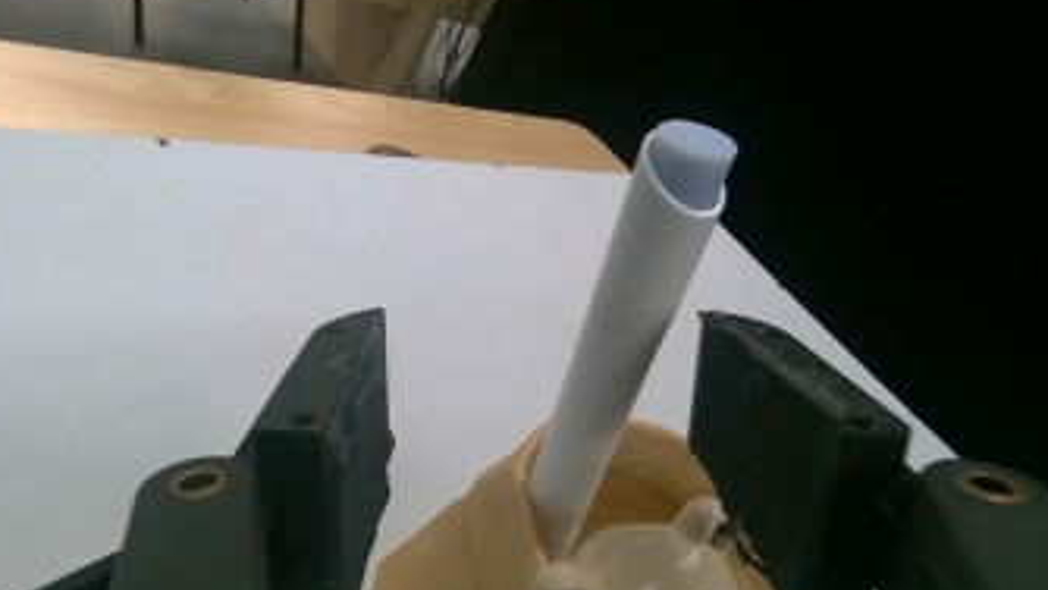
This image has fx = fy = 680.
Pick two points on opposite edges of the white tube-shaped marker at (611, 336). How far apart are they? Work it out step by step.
Actual size ≈ 1.1 cm
Edge pixels: (584, 327), (655, 351)
Apparent size = sqrt((655 - 584)^2 + (351 - 327)^2) = 75 px
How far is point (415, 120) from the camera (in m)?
0.462
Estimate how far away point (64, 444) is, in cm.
18.1
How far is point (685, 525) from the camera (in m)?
0.104
